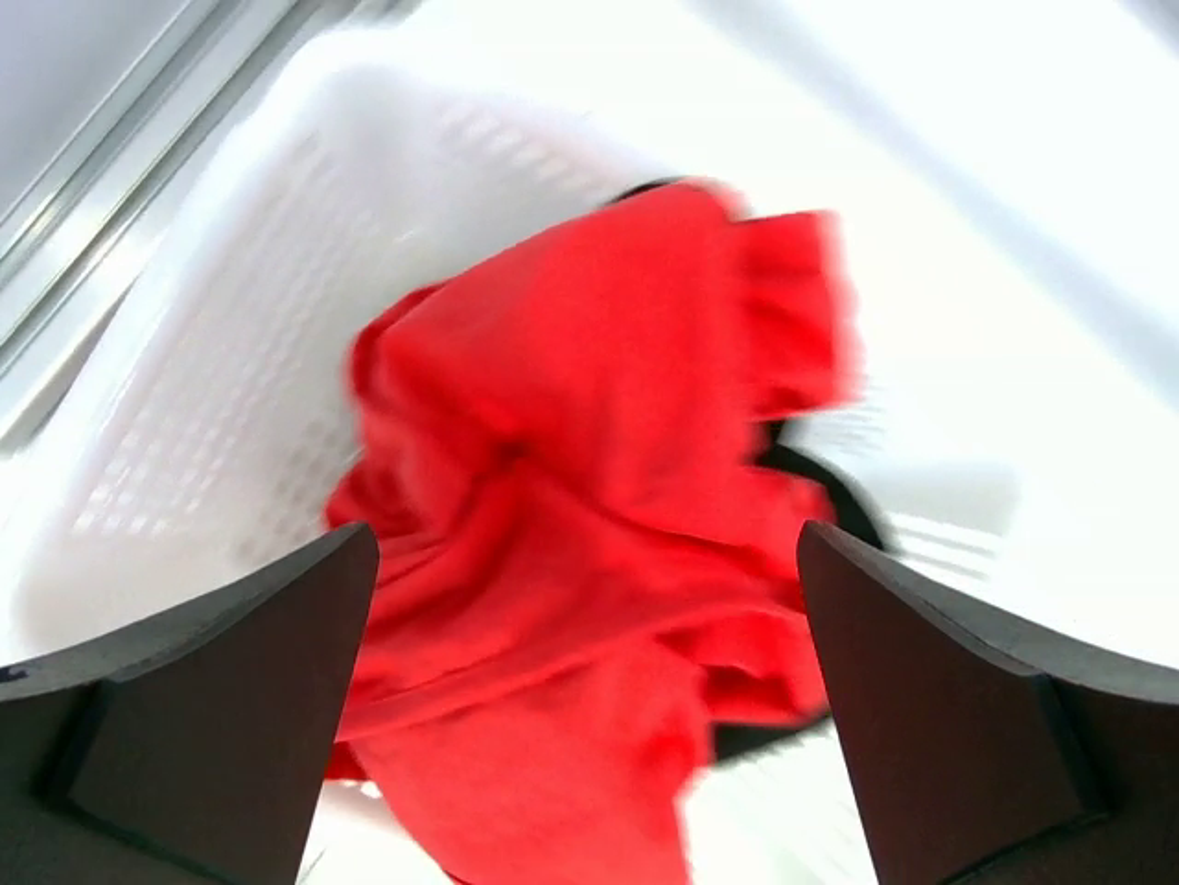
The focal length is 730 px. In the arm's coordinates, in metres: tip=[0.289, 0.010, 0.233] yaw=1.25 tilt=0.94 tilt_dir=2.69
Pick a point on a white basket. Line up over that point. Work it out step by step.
White basket: at (190, 460)
Going straight down, the gripper lands at: (544, 519)
Error right in the picture: about -0.139 m
Error up in the picture: about 0.021 m
Picture right, in the arm's axes = (cos(yaw), sin(yaw)) = (cos(1.25), sin(1.25)) = (0.315, 0.949)
Picture up, in the arm's axes = (-sin(yaw), cos(yaw)) = (-0.949, 0.315)
Move = error right * picture right + error up * picture up = -0.139 * (0.315, 0.949) + 0.021 * (-0.949, 0.315) = (-0.064, -0.125) m
Target = tip + move = (0.289, 0.010) + (-0.064, -0.125) = (0.225, -0.115) m
Length of the move = sqrt((-0.064)^2 + (-0.125)^2) = 0.140 m
Lined up before the move (within 0.02 m)? 0.140 >= 0.02, so no
